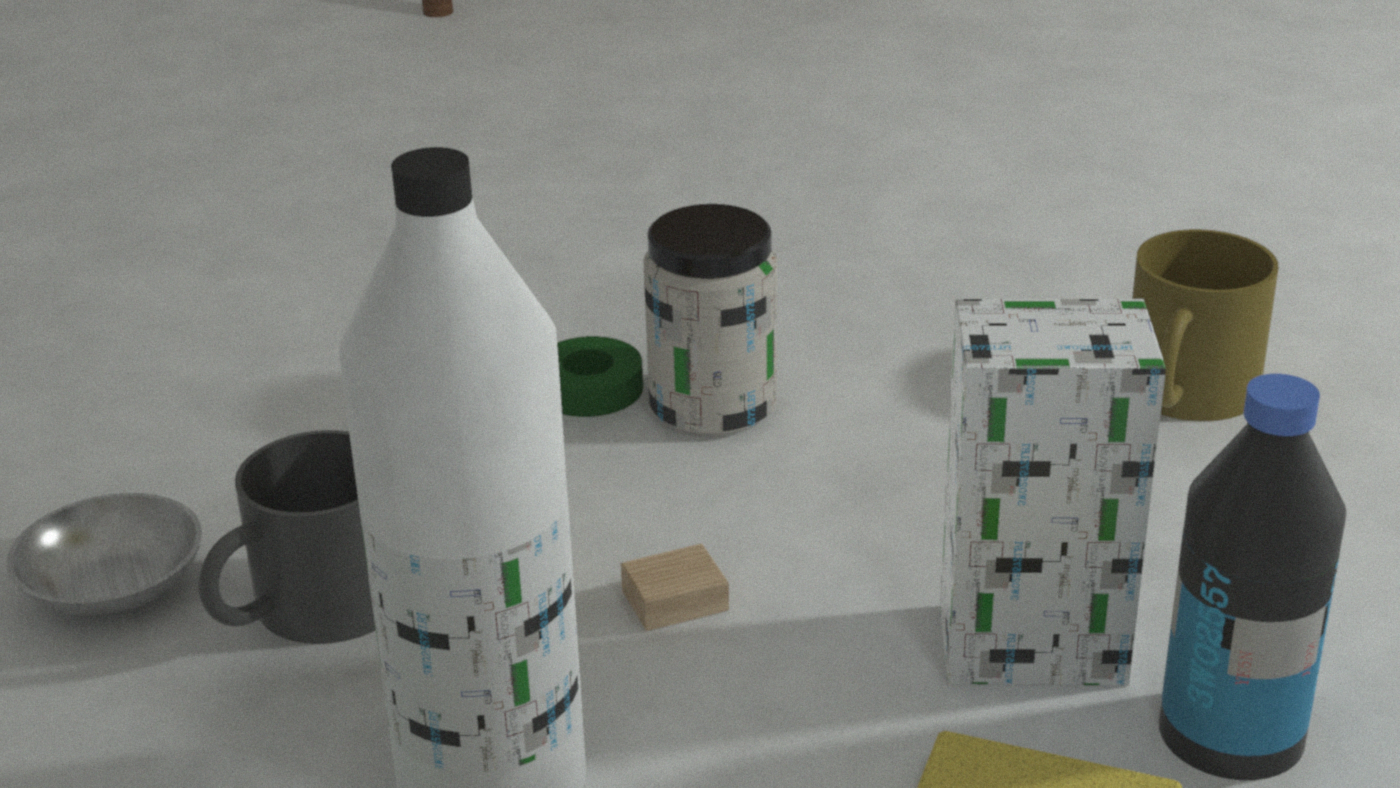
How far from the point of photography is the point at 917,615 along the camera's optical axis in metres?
1.010

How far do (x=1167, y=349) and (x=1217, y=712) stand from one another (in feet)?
0.938

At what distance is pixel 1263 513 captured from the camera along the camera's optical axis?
0.833 meters

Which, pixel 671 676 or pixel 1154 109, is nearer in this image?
pixel 671 676

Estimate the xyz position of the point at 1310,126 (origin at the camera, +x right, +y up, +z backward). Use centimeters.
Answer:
(47.9, 21.0, -153.6)

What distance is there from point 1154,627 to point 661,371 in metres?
0.325

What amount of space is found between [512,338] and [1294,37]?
1142 millimetres

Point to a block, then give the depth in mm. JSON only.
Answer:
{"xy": [674, 587], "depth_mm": 1003}

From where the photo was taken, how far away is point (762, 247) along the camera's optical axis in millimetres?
1114

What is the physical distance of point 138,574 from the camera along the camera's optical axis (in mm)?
1050

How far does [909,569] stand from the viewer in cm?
104.5

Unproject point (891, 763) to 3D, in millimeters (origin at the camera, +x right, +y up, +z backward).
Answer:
(89, -173, -914)

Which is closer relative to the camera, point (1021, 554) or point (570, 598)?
point (570, 598)

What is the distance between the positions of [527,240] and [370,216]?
0.416 feet

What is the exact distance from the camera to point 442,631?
2.677 feet

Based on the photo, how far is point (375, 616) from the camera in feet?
2.774

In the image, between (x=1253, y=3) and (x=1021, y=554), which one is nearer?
(x=1021, y=554)

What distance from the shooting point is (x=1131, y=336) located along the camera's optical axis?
889 millimetres
